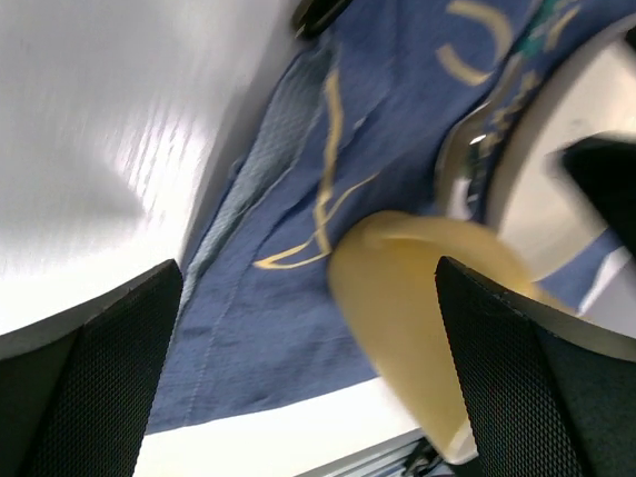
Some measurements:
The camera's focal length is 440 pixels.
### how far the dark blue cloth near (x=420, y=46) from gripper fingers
roughly 9.0 centimetres

